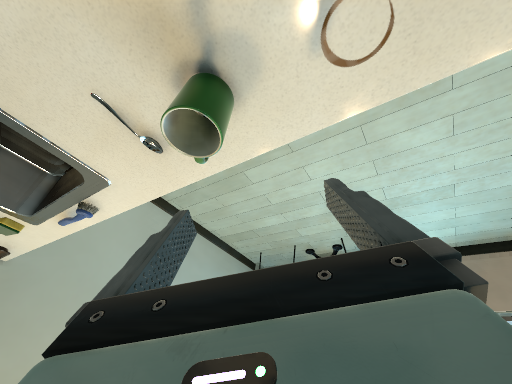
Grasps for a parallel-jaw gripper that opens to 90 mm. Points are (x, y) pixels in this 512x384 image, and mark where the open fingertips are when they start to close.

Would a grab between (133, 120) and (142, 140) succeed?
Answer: No

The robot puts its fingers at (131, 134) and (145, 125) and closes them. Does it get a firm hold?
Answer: Yes

